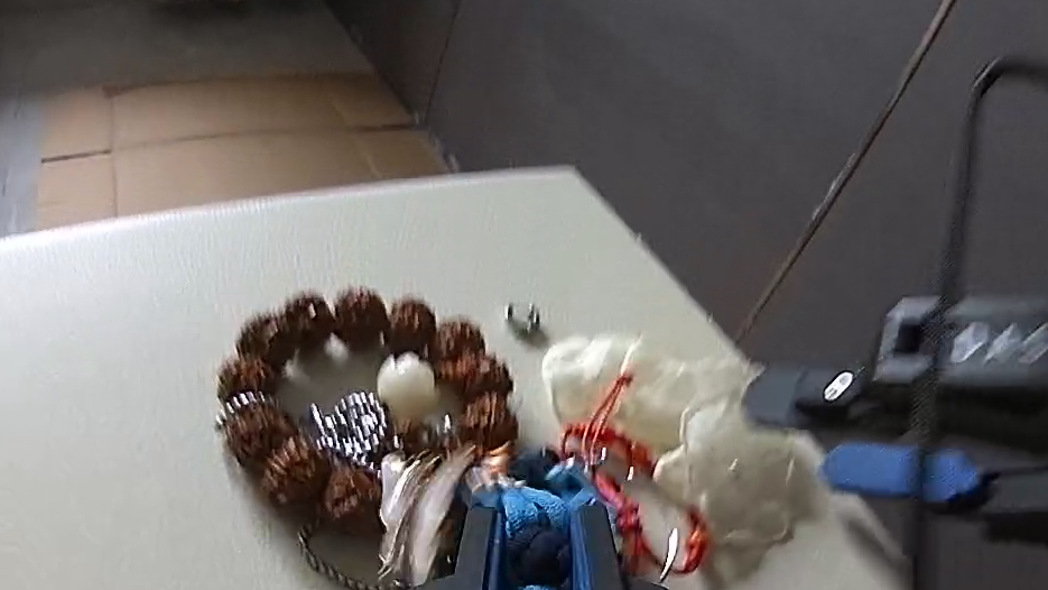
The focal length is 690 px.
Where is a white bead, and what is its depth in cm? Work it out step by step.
Pixel: (404, 380)
Opposite edges: (395, 355), (417, 420)
Size in the image = √((417 - 395)² + (420 - 355)²) = 69 px
Real size ≈ 1.9 cm
Distance from the camera = focal length × real size / size in the image = 690 × 1.9 / 69 = 19.0 cm
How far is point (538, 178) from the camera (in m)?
0.328
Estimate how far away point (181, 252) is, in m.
0.228
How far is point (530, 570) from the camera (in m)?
0.120
